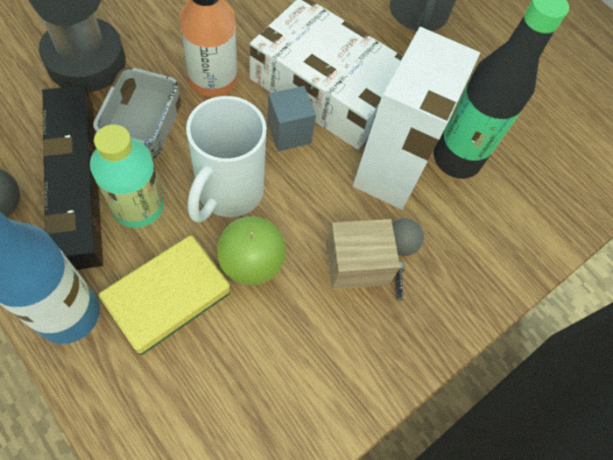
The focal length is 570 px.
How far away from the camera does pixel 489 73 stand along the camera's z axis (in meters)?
0.53

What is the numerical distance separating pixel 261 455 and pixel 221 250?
191 mm

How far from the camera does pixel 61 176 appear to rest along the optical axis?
571mm

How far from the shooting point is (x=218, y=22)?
0.58m

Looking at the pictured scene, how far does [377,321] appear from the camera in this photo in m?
0.57

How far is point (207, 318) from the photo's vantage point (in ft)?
1.84

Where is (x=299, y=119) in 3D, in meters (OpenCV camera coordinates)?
(-0.007, -0.118, 0.607)

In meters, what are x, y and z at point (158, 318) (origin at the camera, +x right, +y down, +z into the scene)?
(-0.138, 0.083, 0.531)

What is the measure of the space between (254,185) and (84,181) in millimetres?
171

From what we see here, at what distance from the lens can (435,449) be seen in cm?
114.2

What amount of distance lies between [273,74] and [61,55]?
0.24 metres

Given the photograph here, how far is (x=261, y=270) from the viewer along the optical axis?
0.54 metres

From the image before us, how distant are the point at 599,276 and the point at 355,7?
1.08m

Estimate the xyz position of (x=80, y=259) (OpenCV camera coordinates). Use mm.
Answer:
(-219, 29, 549)

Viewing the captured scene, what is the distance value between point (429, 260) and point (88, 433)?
374 millimetres

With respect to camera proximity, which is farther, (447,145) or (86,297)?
(447,145)

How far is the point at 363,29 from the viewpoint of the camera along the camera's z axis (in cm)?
74.2

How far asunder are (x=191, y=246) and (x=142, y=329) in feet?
0.30

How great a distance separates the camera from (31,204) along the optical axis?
59.6 cm

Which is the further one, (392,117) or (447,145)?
(447,145)
